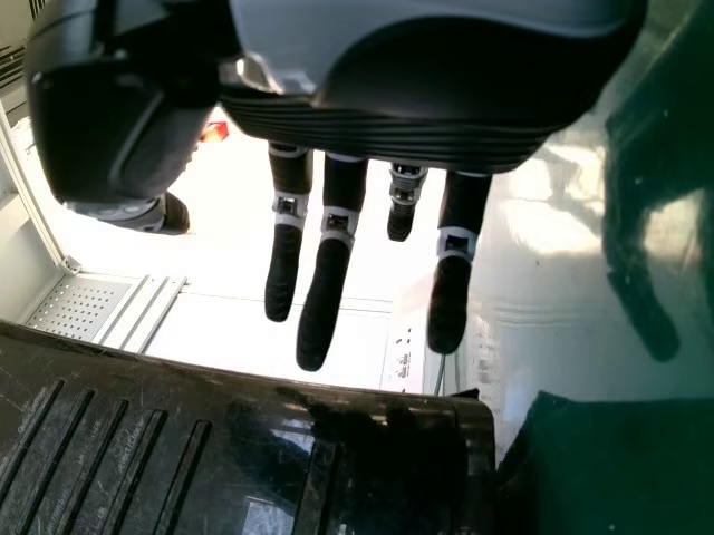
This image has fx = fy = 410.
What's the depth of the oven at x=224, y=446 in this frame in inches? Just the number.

4.6

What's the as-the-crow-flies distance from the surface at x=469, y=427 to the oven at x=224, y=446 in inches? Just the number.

3.1

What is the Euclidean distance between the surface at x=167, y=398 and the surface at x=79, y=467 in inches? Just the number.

1.7

